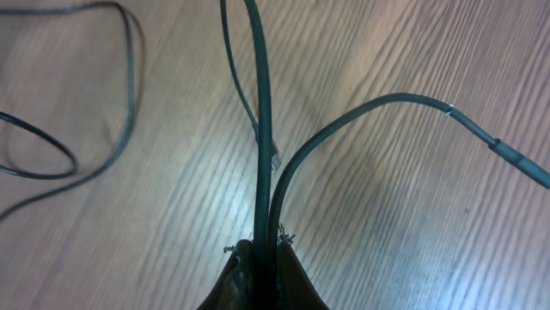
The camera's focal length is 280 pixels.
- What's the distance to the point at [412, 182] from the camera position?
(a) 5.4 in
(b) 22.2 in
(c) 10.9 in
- (c) 10.9 in
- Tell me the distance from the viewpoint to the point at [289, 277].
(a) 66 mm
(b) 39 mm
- (a) 66 mm
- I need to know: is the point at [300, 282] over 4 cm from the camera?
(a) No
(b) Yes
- (b) Yes
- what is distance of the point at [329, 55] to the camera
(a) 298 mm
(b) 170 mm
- (a) 298 mm
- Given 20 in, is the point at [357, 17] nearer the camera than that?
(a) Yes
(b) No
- (a) Yes
